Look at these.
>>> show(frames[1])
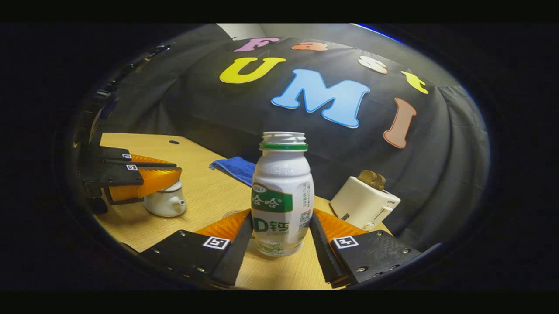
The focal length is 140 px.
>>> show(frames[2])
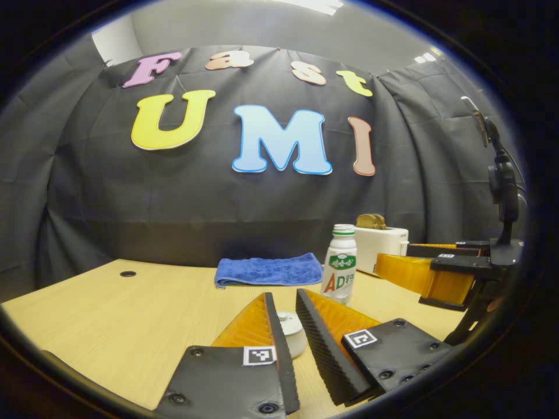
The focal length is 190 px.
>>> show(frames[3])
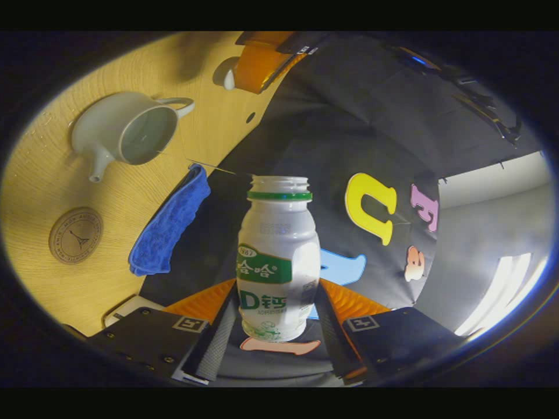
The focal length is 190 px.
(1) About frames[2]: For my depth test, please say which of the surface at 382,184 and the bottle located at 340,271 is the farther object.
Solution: the surface at 382,184
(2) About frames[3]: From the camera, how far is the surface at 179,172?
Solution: about 347 millimeters
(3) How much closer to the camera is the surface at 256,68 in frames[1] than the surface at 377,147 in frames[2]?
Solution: 260 millimeters
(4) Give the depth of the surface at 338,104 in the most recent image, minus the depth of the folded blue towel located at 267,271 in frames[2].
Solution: 150 millimeters
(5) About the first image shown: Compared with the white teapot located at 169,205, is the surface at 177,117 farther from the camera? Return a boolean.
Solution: true
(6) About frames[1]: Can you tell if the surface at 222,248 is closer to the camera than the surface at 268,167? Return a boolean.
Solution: true
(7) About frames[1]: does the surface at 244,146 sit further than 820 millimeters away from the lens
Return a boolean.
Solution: false
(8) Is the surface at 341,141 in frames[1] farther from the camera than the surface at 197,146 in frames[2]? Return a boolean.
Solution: false
